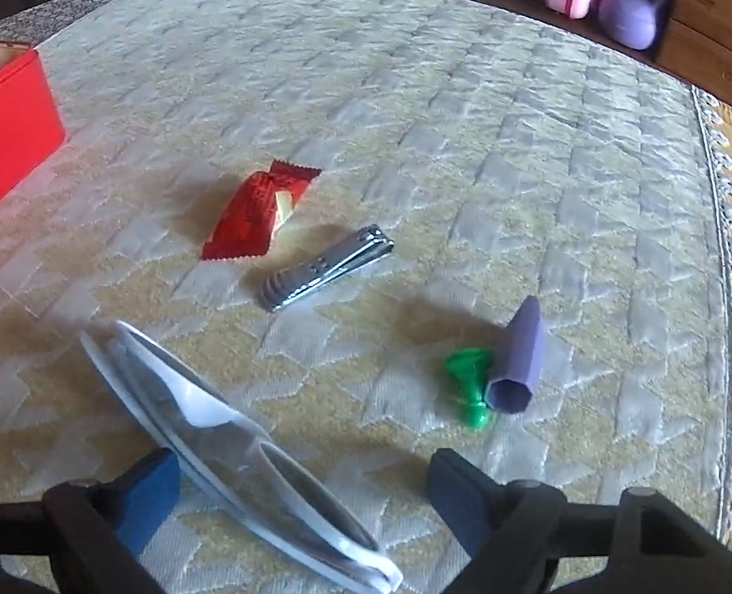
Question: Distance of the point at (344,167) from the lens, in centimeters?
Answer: It's about 25.1 cm away.

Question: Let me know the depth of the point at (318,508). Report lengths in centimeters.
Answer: 14.0 cm from the camera.

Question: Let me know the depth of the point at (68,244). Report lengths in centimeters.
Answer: Roughly 21.0 cm from the viewpoint.

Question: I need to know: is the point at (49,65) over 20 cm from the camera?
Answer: Yep

